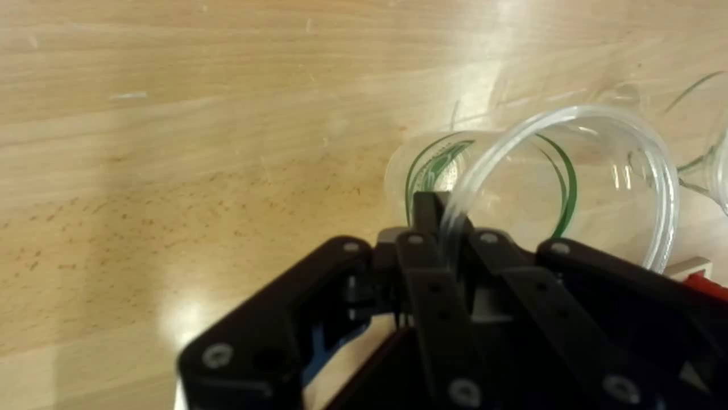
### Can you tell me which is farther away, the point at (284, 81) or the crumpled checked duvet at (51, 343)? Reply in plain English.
I can't see the crumpled checked duvet here.

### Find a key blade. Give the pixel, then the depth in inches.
I'd need a view that shows the key blade, and this one doesn't.

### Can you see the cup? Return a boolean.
True

